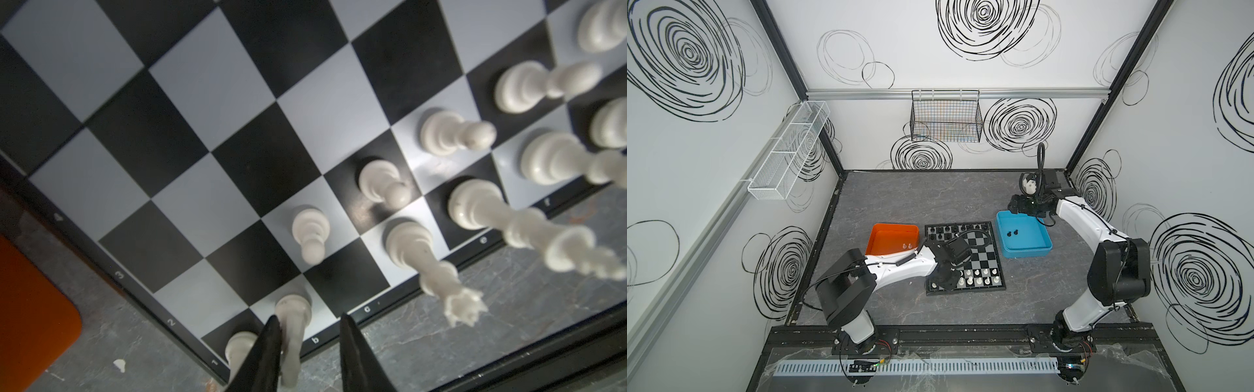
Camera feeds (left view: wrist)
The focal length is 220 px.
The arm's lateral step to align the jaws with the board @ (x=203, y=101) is 1.5in to the left.
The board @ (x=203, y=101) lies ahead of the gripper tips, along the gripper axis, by 1.0in.
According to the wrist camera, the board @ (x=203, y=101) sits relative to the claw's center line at 3.2in up.
